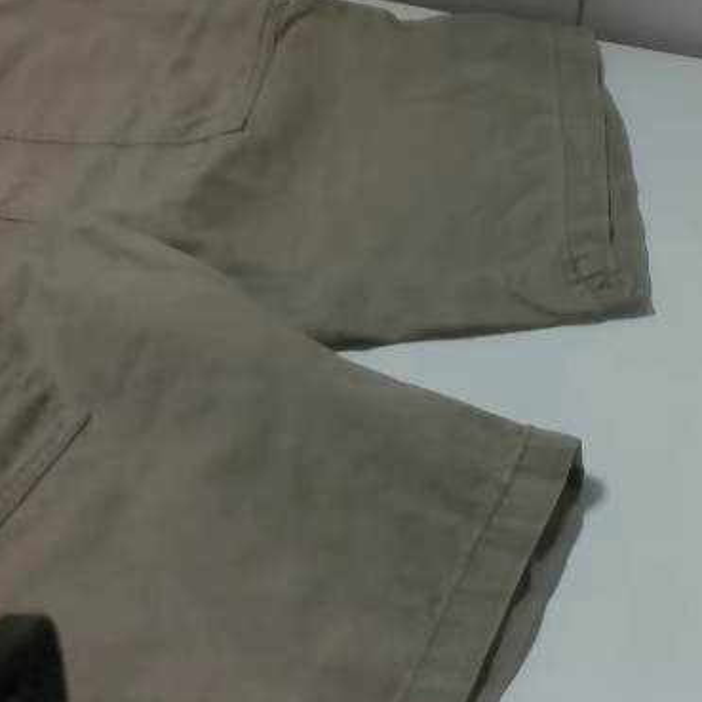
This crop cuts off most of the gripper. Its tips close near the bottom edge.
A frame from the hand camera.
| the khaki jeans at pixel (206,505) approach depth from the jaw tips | 28 centimetres |
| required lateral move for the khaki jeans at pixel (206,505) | left |
